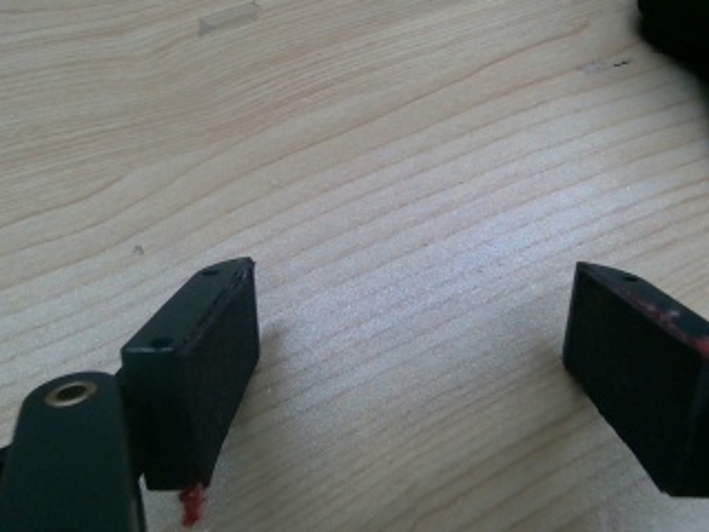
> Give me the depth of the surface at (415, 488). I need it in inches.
Close to 3.7 inches.
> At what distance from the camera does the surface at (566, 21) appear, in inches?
About 6.5 inches.
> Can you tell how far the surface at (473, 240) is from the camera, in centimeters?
Approximately 12.1 centimeters.
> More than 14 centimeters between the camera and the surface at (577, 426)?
Nope
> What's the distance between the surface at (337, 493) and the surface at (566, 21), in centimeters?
About 16.6 centimeters, straight-line.
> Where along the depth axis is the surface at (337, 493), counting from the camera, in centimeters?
I'd estimate 9.3 centimeters.
